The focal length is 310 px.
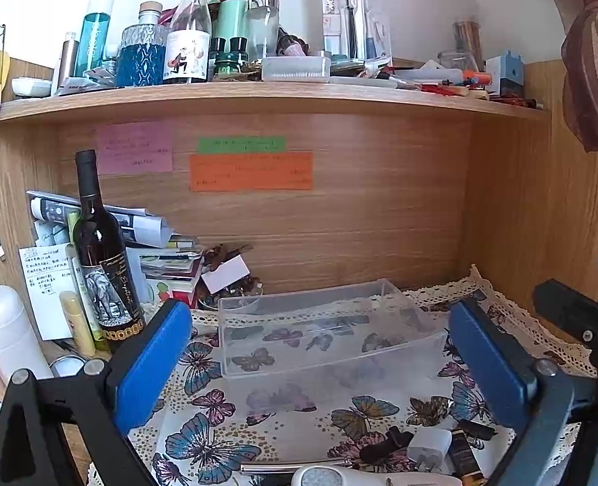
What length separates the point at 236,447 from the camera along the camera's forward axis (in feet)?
0.86

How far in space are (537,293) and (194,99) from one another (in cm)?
30.8

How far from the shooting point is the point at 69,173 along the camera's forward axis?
44.2 cm

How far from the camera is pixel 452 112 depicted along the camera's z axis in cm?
33.5

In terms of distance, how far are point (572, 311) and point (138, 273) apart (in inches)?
17.68

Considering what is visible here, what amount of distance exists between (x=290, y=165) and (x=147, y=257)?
0.27m

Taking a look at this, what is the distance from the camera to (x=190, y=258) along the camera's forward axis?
1.393 feet

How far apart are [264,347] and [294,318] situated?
0.253 feet

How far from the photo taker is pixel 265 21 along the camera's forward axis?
1.086ft

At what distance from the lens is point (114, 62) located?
0.35 meters

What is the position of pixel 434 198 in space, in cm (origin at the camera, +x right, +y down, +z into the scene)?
(26.2, -8.3, 55.7)

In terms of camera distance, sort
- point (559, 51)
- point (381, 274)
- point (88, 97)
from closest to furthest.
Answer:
point (88, 97)
point (559, 51)
point (381, 274)

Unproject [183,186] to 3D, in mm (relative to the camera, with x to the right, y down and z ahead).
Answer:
(-195, -92, 488)

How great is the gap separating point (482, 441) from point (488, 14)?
73.4cm

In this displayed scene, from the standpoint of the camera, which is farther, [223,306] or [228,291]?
[228,291]

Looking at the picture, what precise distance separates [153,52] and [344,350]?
450 millimetres

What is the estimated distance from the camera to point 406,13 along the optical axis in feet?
1.45

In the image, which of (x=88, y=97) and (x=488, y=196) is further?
(x=488, y=196)

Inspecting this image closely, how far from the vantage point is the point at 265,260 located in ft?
1.81

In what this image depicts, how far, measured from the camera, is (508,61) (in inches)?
12.98

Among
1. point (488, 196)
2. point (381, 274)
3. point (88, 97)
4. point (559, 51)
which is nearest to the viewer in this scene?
point (88, 97)

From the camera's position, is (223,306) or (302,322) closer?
(223,306)

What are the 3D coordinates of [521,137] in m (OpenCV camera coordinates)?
(0.354, -0.162, 0.379)
